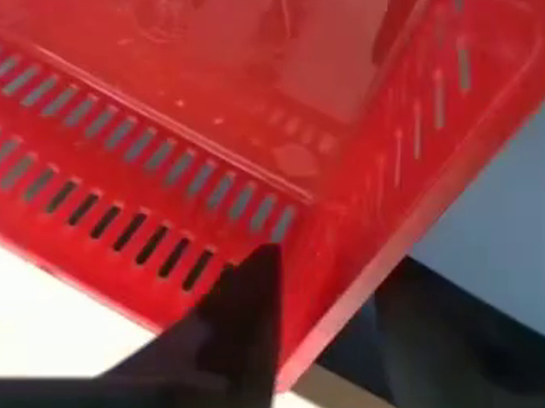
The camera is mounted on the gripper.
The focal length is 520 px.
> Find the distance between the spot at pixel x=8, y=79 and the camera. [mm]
Depth: 150 mm.
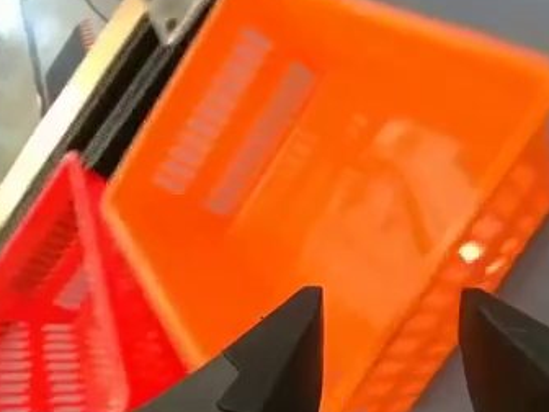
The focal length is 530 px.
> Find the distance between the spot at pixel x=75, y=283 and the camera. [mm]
Depth: 323 mm.
